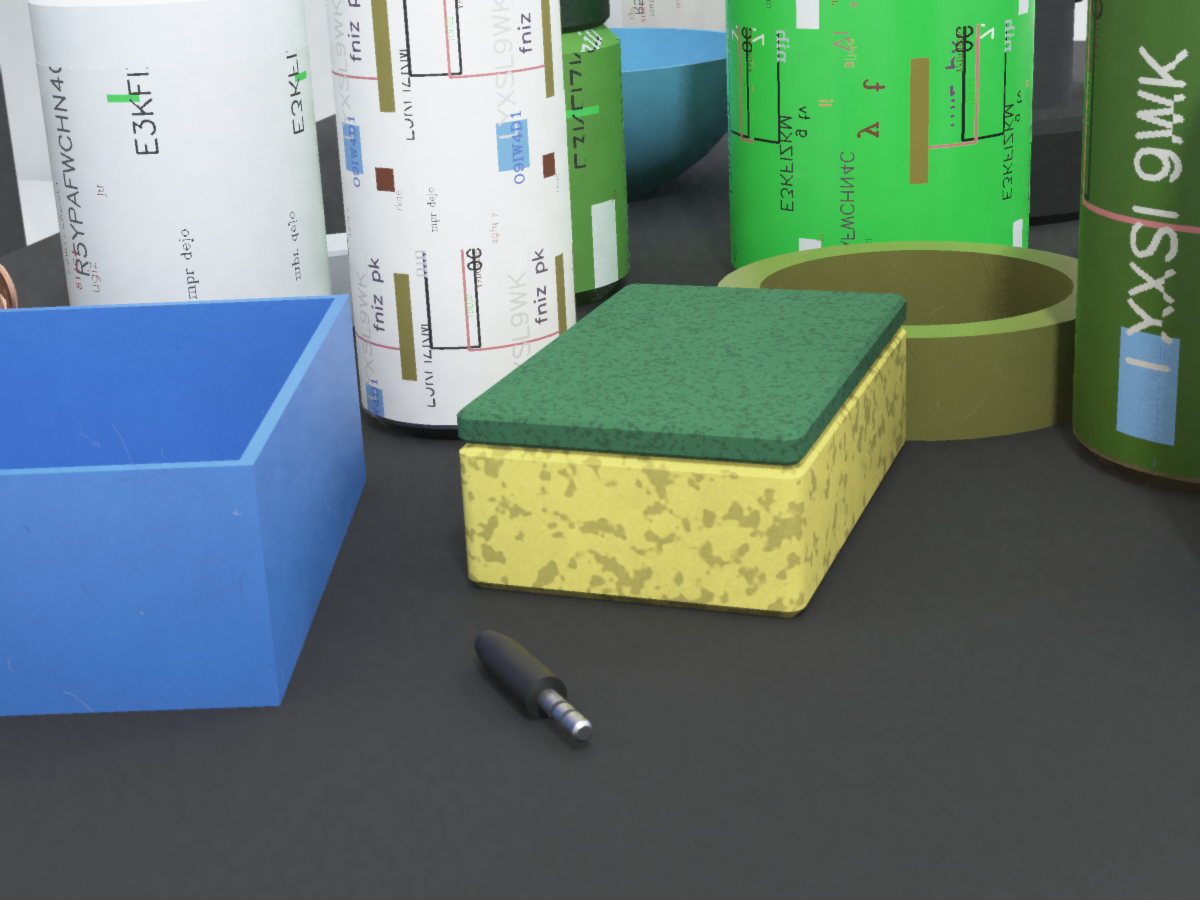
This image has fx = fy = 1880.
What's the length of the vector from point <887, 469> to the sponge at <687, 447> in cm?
8.5
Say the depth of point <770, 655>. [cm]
31.9
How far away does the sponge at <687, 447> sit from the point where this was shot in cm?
32.7
